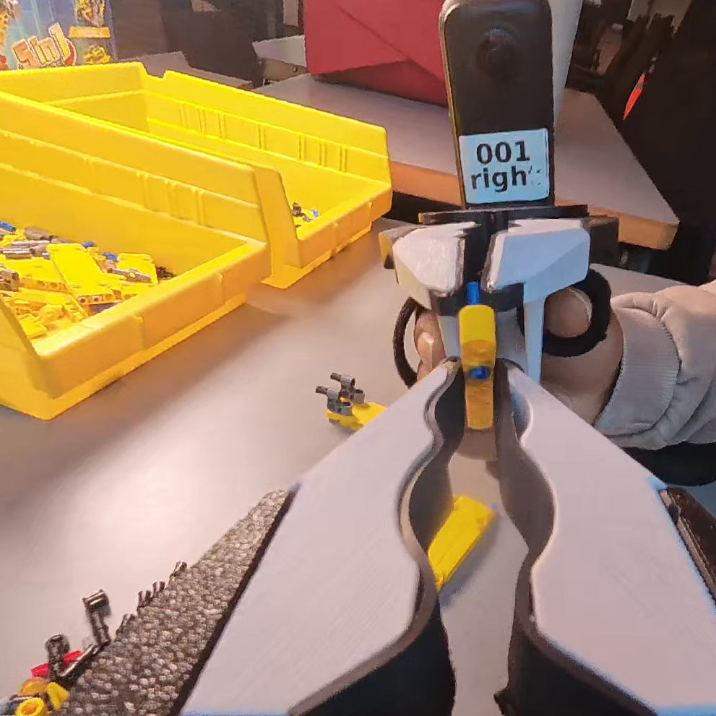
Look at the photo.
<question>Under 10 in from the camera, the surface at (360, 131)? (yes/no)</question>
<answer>no</answer>
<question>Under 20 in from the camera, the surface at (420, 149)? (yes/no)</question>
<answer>no</answer>
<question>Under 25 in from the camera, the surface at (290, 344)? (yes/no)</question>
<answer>yes</answer>
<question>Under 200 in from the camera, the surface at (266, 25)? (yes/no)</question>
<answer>yes</answer>
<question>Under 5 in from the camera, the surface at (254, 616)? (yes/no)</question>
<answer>yes</answer>
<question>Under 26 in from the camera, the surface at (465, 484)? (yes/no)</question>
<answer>yes</answer>
